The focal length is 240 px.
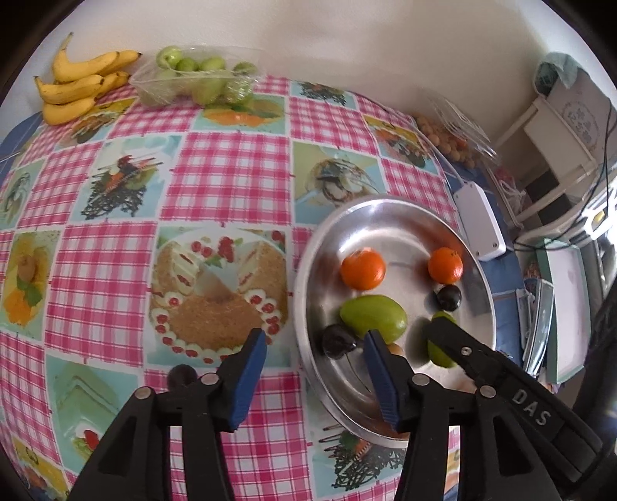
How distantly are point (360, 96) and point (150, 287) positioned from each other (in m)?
0.46

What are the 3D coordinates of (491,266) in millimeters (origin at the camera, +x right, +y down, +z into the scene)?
(286, -8, 301)

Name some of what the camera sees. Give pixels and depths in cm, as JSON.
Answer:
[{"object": "dark plum", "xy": [338, 341], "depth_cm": 17.0}, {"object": "steel bowl", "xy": [309, 270], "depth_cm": 16.9}, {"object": "checked tablecloth", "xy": [231, 162], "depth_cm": 22.1}]

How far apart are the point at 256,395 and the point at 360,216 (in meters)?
0.18

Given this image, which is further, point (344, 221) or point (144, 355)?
point (344, 221)

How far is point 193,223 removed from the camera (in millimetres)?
188

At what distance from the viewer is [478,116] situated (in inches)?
14.37

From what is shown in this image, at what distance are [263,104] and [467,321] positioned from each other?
39.9 cm

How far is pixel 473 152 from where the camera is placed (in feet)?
1.38

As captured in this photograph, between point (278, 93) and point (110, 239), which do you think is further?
point (278, 93)

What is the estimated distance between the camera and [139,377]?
132 millimetres

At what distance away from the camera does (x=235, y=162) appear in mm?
222

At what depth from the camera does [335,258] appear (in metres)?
0.21

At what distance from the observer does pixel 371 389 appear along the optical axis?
0.18 metres

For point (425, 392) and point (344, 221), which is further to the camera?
point (344, 221)

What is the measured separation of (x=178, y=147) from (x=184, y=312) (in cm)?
18.4

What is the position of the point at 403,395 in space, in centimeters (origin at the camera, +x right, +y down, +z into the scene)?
(3.2, 4.3, 7.0)

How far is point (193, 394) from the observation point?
64 mm
